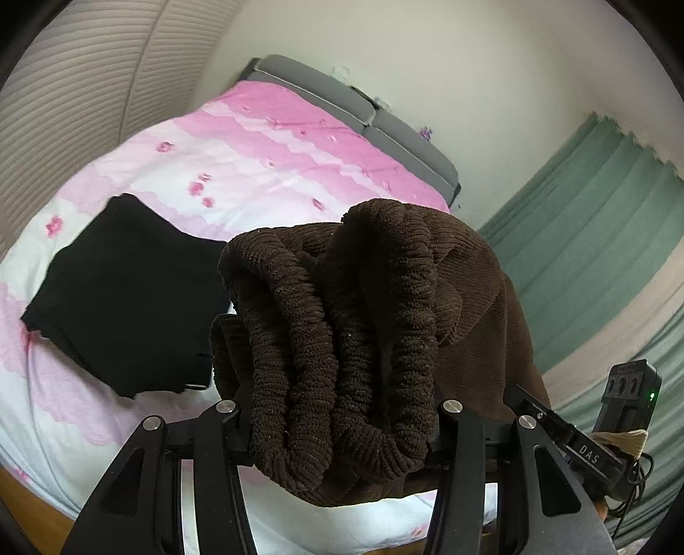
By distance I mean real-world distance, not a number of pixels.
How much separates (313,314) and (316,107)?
157.5 cm

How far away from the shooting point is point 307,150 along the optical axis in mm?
1052

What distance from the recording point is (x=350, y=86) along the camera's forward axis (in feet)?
4.96

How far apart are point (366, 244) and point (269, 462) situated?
0.07 meters

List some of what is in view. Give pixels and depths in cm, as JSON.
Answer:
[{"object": "folded black garment", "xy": [124, 290], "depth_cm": 29.4}]

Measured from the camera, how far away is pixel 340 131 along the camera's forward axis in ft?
4.22

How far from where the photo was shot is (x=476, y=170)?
6.299 ft

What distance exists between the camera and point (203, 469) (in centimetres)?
4.8

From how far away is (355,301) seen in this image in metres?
0.09

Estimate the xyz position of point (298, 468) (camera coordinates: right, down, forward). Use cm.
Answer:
(-1.2, 5.1, 6.2)

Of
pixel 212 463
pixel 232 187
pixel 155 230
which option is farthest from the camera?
pixel 232 187

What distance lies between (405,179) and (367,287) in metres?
1.57

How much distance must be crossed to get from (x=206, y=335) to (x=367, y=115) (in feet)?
5.93

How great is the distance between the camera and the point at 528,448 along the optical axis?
5.1cm

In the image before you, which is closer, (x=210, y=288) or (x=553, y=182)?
(x=210, y=288)

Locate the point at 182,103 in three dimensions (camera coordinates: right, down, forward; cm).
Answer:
(-121.5, -145.3, 137.8)

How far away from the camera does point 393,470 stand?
0.06 meters

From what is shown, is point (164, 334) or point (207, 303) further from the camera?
point (207, 303)
